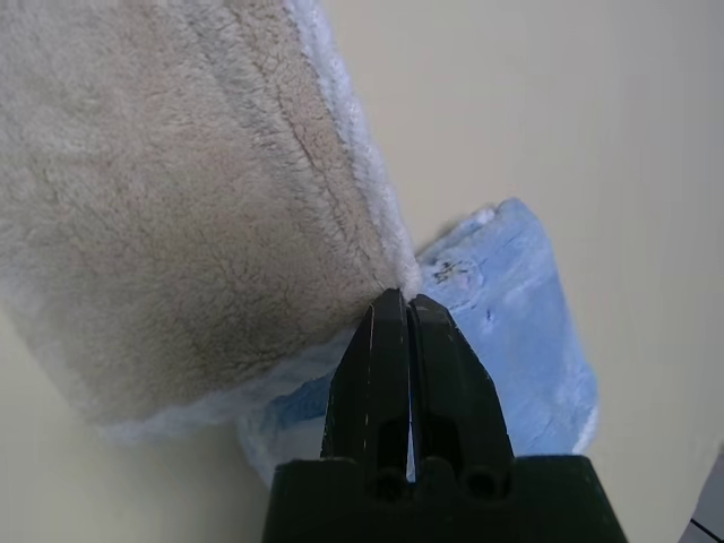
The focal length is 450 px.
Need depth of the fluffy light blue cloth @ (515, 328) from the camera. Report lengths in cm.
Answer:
19.0 cm
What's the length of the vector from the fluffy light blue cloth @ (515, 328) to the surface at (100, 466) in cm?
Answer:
16.0 cm
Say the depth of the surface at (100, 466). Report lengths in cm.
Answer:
13.1 cm
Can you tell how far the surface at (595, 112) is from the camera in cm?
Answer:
32.7 cm
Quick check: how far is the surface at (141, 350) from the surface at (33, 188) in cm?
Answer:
4.9 cm
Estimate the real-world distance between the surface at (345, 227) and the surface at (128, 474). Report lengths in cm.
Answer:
10.2 cm
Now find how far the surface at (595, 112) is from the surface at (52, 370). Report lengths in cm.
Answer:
36.4 cm
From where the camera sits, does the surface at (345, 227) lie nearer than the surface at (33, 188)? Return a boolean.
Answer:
false
